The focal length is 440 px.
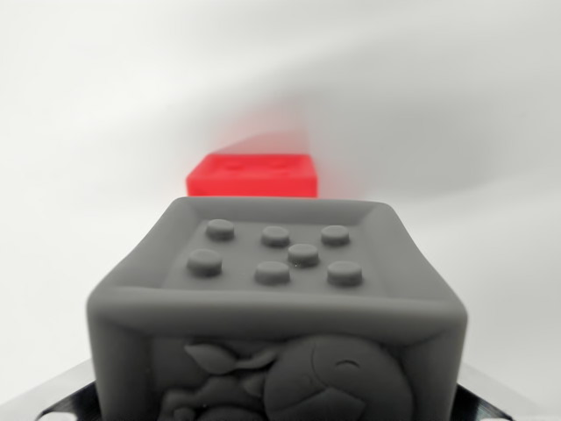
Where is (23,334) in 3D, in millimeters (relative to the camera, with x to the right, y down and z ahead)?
(-155, 72, 262)

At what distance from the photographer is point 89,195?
0.774 feet

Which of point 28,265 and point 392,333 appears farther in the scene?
point 28,265

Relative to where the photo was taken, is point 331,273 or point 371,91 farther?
point 371,91

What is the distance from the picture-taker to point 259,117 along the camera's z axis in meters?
0.223

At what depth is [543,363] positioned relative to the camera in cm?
26.4

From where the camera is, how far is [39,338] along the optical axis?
0.861 feet

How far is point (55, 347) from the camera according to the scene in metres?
0.264

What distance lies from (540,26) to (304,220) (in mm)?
181

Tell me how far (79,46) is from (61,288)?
0.432ft

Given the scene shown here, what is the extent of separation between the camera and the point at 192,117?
0.223 m

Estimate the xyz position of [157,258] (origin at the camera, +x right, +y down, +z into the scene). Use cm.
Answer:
(-2.3, 0.8, 8.0)

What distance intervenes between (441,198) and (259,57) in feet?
0.387

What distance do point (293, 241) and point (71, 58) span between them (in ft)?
0.595

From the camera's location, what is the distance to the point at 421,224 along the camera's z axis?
23.9cm

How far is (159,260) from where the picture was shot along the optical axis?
8.0cm

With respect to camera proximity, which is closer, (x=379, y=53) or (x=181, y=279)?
(x=181, y=279)

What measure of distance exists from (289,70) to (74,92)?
106mm

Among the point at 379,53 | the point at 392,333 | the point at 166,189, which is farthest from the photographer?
the point at 166,189

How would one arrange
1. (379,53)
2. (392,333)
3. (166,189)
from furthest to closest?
(166,189) → (379,53) → (392,333)

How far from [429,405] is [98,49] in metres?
0.210

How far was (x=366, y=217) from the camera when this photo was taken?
0.102 m

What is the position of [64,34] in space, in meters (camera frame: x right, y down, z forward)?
(-0.106, -0.084, 0.212)
